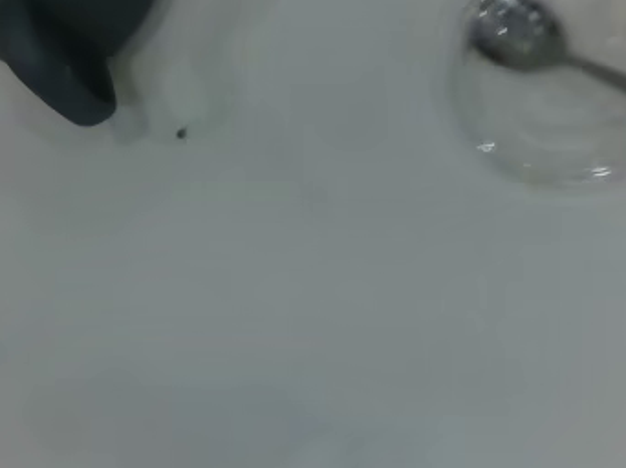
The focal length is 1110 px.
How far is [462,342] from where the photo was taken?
0.385m

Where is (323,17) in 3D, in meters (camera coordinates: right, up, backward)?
(0.004, 0.084, -0.434)

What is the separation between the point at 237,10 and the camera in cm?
44.8

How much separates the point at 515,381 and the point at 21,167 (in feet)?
0.738

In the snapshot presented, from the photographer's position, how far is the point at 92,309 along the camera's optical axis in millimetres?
439

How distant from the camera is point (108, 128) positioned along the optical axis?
1.496 ft

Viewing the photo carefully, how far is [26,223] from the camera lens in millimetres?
459

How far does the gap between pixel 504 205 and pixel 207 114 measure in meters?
0.125

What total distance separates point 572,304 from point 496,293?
0.083 ft

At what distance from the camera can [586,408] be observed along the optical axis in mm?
365

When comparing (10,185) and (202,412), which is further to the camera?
(10,185)

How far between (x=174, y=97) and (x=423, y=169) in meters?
0.110

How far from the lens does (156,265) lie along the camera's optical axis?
0.434 metres

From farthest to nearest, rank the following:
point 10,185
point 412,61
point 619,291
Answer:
point 10,185
point 412,61
point 619,291

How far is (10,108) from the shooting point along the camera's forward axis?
0.475 meters

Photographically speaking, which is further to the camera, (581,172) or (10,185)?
(10,185)

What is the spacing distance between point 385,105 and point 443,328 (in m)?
0.087

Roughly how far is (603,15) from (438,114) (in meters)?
0.065

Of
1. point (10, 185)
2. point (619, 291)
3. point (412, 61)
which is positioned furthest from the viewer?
point (10, 185)

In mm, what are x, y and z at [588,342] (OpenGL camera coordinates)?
(91, -36, -370)

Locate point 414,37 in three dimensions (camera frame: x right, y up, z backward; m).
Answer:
(0.038, 0.073, -0.419)

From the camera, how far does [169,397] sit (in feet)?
1.374
